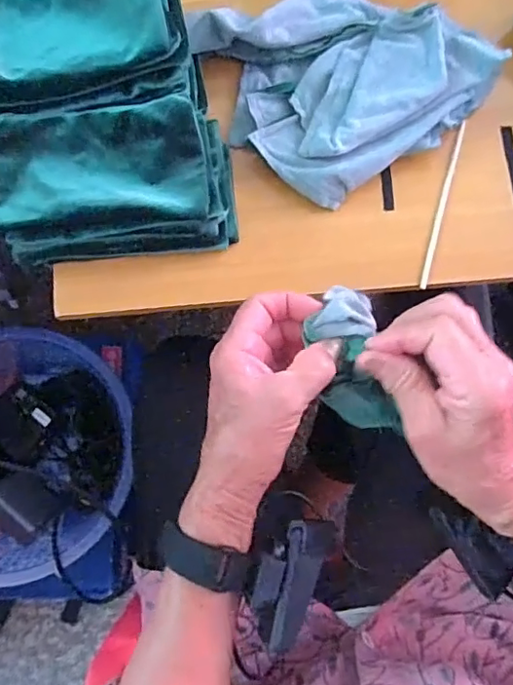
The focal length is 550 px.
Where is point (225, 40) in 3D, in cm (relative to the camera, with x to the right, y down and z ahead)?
(-2.7, -26.1, 46.6)

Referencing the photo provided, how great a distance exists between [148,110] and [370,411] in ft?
0.859

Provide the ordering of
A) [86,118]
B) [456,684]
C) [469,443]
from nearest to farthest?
1. [469,443]
2. [456,684]
3. [86,118]

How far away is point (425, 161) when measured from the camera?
1.561 ft

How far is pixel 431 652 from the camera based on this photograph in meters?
0.406

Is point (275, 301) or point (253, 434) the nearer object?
point (253, 434)

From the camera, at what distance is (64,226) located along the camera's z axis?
1.378 feet

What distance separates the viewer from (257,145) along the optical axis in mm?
454

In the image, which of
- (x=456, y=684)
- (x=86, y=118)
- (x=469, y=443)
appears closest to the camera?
(x=469, y=443)

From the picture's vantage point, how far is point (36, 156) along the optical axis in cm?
42.5

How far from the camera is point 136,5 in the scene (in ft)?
1.270

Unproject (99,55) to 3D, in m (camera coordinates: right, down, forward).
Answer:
(-0.113, -0.207, 0.391)

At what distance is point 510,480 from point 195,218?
0.278 m

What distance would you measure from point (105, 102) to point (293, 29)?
0.565 ft

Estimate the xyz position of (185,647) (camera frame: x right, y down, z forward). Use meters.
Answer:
(-0.041, 0.174, 0.325)

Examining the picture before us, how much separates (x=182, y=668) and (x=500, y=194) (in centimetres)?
42.8

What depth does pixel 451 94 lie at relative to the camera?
453mm

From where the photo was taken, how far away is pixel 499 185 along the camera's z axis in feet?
1.537

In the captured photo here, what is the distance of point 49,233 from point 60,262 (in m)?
0.043

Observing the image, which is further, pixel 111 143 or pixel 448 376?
pixel 111 143

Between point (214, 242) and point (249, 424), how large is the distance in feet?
0.585

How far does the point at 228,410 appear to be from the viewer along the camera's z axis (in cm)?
33.4
